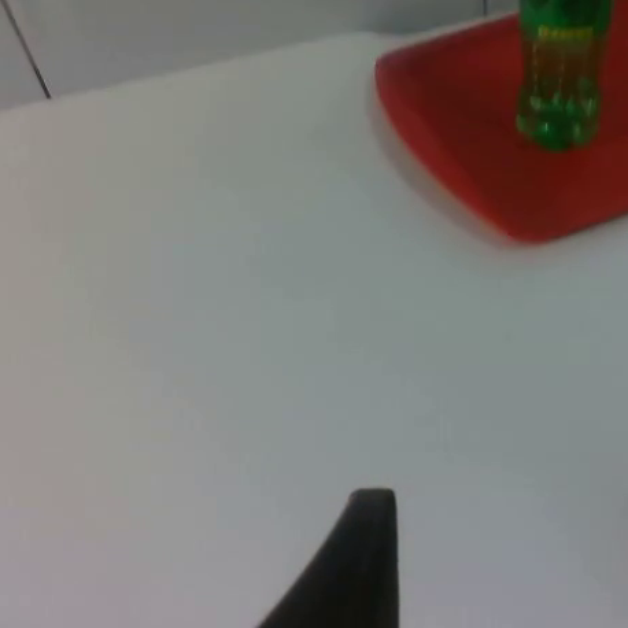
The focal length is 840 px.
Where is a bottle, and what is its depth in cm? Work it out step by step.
Location: (565, 3)
Endpoints: (524, 58), (601, 60)
Span in the image = sqrt((601 - 524)^2 + (60 - 58)^2) = 77 px
Physical span: about 5.2 cm
Distance = focal length * physical span / span in the image = 840 * 5.2 / 77 = 56.7 cm
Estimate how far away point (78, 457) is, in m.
0.47
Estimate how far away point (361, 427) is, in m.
0.48
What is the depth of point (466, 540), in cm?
42.7
